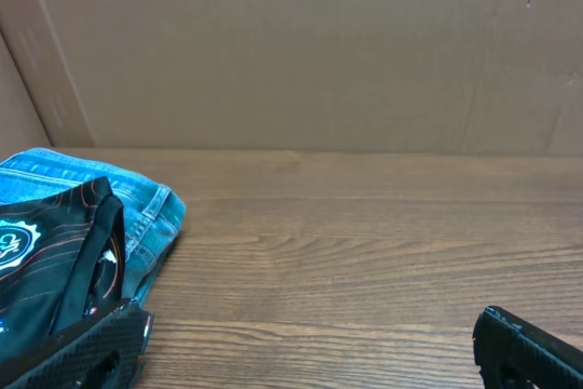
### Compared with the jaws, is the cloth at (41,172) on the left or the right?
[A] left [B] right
[A] left

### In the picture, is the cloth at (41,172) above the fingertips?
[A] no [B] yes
[B] yes

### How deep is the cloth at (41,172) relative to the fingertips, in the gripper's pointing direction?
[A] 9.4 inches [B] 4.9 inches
[A] 9.4 inches

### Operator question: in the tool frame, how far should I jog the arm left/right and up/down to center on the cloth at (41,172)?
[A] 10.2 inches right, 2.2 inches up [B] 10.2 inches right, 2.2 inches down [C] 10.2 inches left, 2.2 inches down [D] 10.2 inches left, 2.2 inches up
[C] 10.2 inches left, 2.2 inches down

